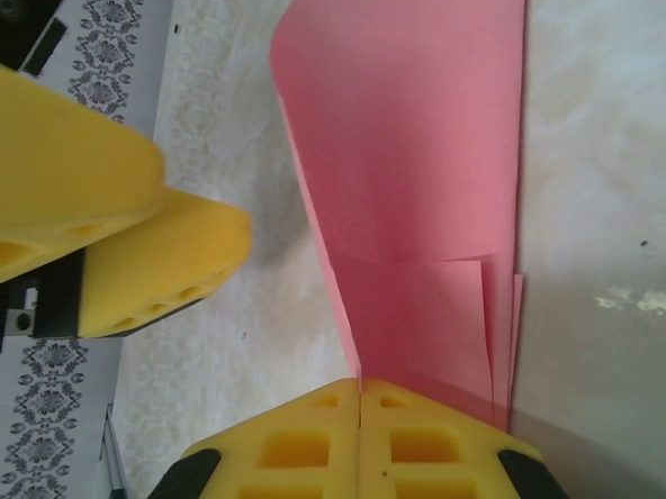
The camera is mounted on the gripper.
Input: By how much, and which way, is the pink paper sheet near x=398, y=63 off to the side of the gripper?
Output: 1.0 centimetres to the right
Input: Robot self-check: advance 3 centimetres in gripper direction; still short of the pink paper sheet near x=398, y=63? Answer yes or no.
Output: yes
